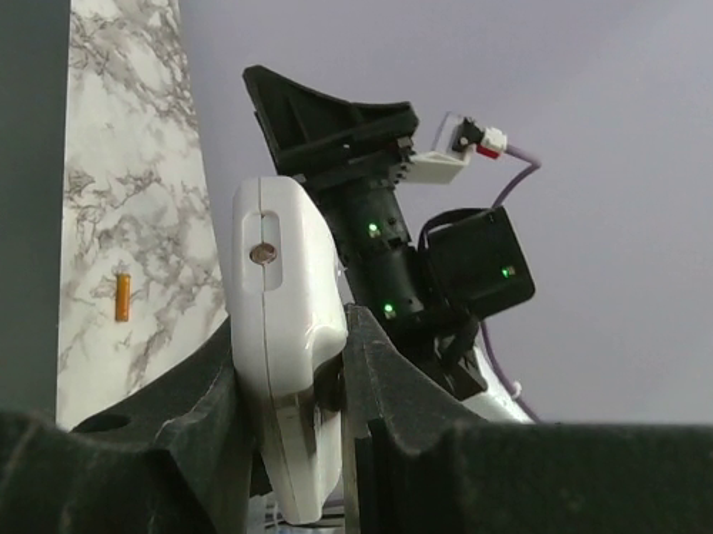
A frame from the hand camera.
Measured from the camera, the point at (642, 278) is 77.4 cm away.
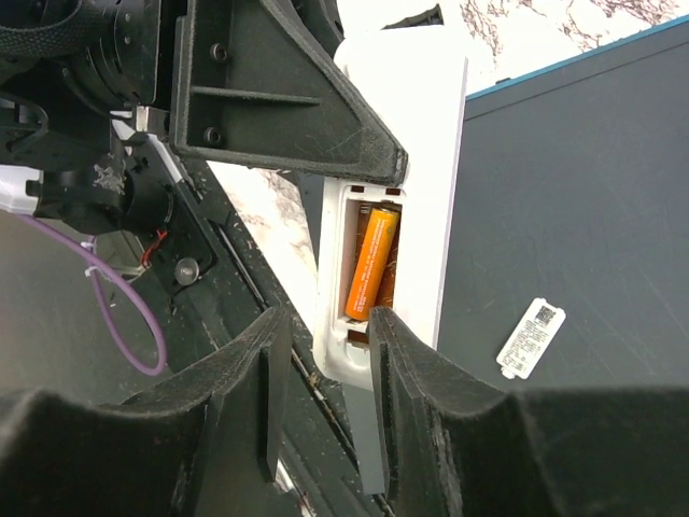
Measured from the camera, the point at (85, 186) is 34.9 cm away.
